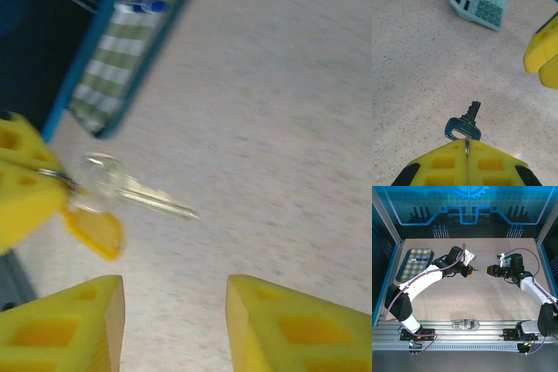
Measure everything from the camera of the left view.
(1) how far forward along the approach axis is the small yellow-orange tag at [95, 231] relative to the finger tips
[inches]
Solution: 2.6 inches
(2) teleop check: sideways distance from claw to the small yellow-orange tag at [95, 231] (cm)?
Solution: left: 3.4 centimeters
